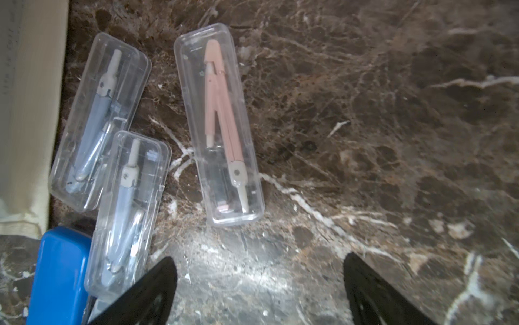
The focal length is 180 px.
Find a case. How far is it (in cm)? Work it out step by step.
Position in the image: (204, 49)
Endpoints: (190, 131), (247, 120)
Span in the image = √((247 − 190)² + (131 − 120)²) = 58 px
True span ≈ 4.6 cm
Depth = focal length × true span / span in the image = 180 × 4.6 / 58 = 14.3 cm
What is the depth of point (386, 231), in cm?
13.7
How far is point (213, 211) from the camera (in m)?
0.14
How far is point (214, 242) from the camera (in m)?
0.16
